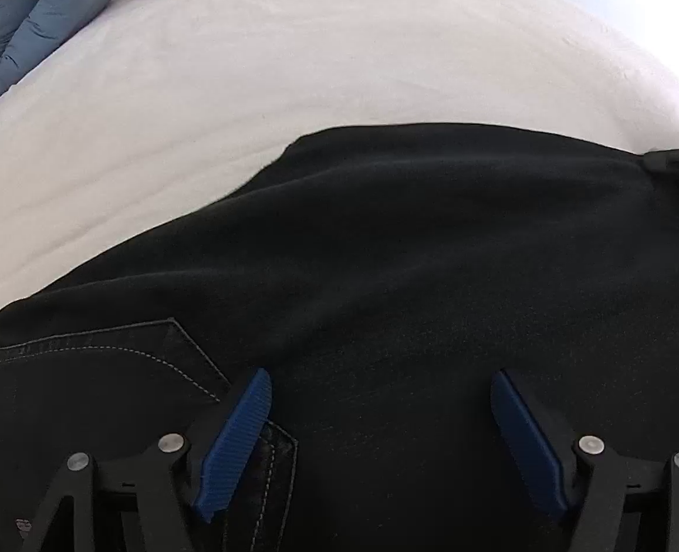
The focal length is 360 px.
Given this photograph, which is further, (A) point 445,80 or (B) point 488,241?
(A) point 445,80

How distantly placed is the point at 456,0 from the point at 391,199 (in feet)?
1.41

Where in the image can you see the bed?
(320, 45)

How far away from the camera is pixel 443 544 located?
0.296 ft

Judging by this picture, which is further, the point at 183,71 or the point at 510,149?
the point at 183,71

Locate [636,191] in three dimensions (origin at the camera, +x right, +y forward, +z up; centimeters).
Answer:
(17.5, 15.9, 5.1)

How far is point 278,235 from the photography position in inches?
5.88

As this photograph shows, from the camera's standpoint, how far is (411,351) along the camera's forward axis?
0.12 metres

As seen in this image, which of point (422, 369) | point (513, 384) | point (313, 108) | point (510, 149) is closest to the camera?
point (513, 384)

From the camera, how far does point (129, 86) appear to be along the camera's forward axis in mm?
292

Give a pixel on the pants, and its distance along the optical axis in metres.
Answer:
(408,280), 0.137 metres

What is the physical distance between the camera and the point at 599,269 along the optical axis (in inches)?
5.34

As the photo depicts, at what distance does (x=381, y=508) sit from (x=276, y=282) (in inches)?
3.57

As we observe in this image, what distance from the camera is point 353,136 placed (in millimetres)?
180

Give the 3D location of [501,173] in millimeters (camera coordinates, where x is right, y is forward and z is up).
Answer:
(76, 156, 49)

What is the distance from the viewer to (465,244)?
0.14 meters

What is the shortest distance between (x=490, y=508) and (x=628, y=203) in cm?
17.5

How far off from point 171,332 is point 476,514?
126 millimetres

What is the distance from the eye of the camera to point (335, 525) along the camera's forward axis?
97 mm
